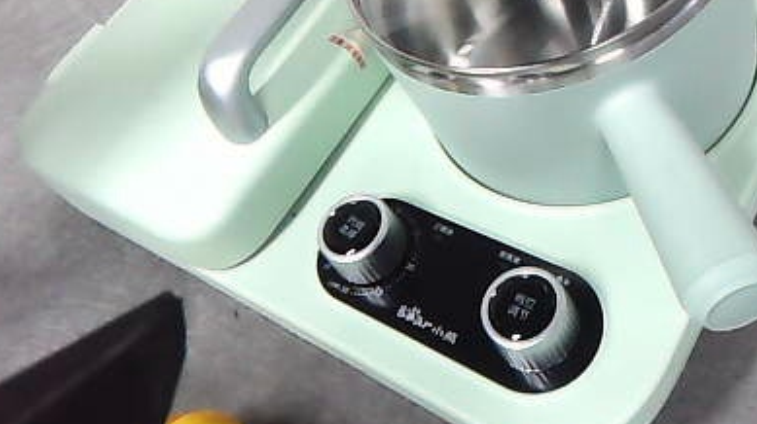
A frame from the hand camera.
What distance lies between the dials at (522,310) and the tips of the gripper? [centimetres] -> 20.3
